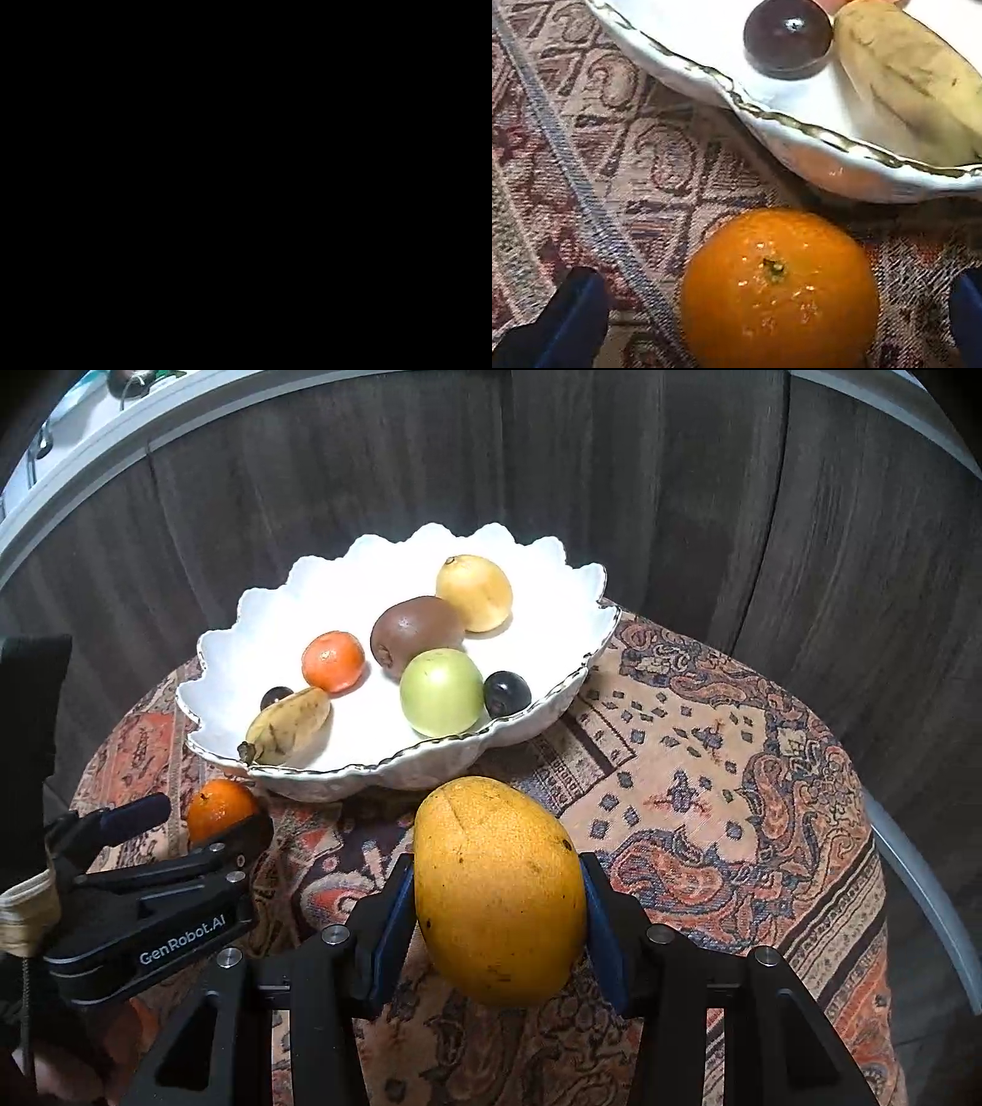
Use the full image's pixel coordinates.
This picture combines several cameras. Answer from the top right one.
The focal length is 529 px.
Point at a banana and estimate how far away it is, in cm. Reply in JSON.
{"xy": [911, 83], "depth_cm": 11.4}
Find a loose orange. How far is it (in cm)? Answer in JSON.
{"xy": [780, 302], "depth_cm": 10.7}
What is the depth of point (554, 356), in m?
0.080
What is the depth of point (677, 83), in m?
0.123
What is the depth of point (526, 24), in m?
0.209
